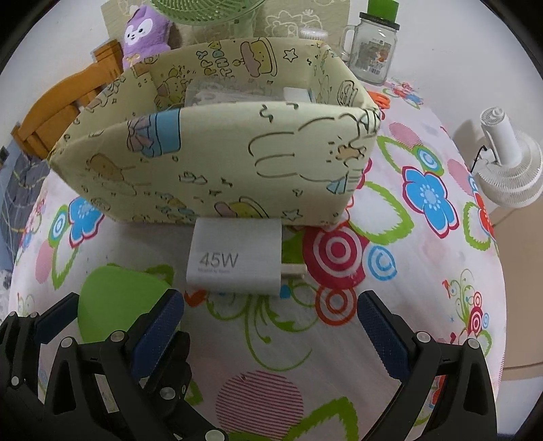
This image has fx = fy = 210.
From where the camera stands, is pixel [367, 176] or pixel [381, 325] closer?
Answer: pixel [381, 325]
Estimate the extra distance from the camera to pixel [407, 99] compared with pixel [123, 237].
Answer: 0.108 metres
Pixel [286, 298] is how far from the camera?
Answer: 0.131 metres
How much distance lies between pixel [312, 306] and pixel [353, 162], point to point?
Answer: 0.091 metres
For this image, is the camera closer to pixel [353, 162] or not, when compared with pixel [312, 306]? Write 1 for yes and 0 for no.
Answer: 1
